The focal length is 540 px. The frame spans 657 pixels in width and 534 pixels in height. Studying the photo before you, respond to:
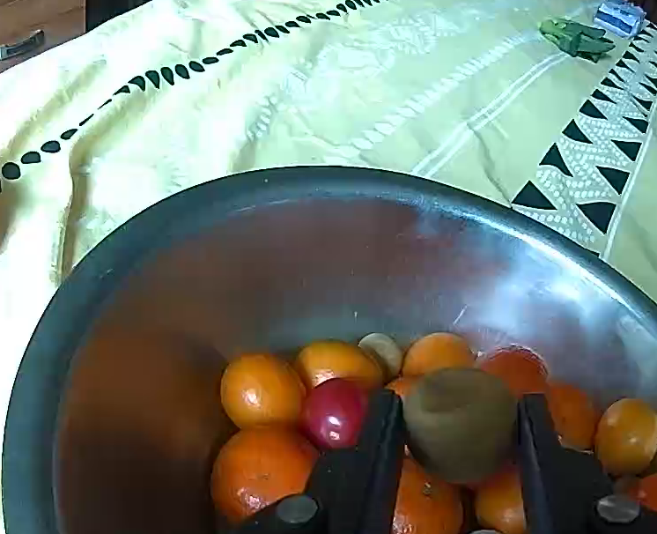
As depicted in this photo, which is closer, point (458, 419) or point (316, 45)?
point (458, 419)

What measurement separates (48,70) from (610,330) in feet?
1.508

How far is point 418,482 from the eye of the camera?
187mm

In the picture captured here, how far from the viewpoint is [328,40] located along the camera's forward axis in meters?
0.532

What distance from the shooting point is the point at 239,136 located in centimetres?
38.2

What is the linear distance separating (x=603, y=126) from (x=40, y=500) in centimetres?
59.3

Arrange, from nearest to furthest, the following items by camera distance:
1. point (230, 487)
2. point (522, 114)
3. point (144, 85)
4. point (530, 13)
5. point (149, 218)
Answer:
1. point (230, 487)
2. point (149, 218)
3. point (144, 85)
4. point (522, 114)
5. point (530, 13)

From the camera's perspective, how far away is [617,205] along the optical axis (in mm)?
418

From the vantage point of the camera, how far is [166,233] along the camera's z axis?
19.6 cm

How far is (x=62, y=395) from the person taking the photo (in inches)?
5.55

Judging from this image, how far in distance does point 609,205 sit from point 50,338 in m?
0.425

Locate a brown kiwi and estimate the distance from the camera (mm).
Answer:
(459, 422), 105 mm

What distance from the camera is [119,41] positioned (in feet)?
1.459

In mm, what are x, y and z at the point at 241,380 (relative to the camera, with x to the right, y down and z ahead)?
(-35, 44, 210)

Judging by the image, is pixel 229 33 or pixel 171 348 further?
pixel 229 33

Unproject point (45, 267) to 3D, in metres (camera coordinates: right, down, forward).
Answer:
(-0.154, 0.000, 0.262)

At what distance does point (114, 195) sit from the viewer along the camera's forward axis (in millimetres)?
317

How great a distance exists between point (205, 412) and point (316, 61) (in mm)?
380
